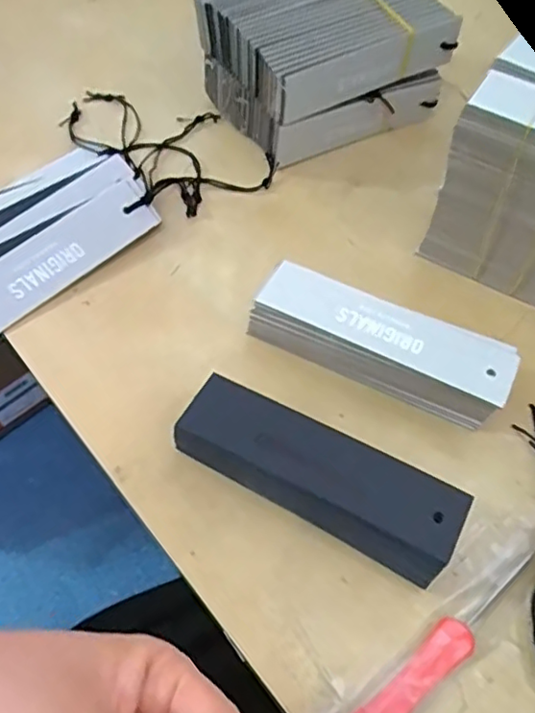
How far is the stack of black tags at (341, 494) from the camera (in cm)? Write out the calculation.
Edge pixels: (182, 412), (455, 548)
True size: about 13.4 cm
Size in the image = sqrt((455 - 182)^2 + (548 - 412)^2) = 305 px
Focal length: about 610 px
Depth = focal length * true size / size in the image = 610 * 13.4 / 305 = 26.8 cm
